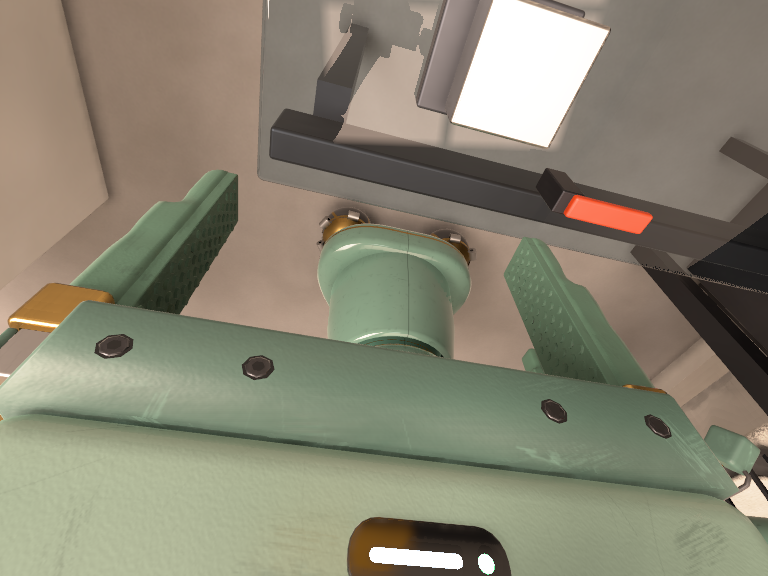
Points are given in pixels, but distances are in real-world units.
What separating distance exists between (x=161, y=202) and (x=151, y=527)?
0.096 meters

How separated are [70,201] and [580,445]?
4.471 feet

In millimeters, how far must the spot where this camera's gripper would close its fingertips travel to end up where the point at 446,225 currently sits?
1174

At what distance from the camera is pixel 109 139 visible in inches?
43.65

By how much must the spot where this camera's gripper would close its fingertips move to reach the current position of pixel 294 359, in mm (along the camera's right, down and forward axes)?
(-14, 35, -89)

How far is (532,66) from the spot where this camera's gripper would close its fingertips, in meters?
0.224

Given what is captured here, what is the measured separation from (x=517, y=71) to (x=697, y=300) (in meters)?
1.137

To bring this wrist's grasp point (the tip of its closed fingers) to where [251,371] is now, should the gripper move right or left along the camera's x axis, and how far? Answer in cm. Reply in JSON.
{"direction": "left", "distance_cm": 2.0}

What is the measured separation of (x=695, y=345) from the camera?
1665mm

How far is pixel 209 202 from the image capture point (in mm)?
117

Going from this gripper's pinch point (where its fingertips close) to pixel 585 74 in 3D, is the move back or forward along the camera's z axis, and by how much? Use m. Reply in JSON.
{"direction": "forward", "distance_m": 0.136}

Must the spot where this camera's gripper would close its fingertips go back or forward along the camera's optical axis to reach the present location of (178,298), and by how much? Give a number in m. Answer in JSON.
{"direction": "back", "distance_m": 0.048}

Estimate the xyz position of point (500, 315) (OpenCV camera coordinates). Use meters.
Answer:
(0.480, 0.113, 1.566)

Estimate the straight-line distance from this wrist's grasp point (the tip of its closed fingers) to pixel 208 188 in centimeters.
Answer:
6.3

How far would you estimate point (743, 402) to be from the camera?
1.647 metres

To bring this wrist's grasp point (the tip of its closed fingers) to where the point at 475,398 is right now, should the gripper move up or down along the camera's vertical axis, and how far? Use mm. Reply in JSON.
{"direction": "down", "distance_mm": 42}

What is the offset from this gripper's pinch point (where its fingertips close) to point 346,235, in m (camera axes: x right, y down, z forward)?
(-0.104, -0.123, 0.912)

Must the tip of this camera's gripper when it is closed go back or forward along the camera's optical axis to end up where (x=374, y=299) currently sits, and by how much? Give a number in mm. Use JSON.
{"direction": "forward", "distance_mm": 773}

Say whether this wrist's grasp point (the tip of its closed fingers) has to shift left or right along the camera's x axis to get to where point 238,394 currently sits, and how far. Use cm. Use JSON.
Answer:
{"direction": "left", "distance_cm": 2.0}

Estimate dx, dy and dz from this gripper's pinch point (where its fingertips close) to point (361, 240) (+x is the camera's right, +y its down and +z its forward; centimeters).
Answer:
(-6.1, -10.6, 88.7)
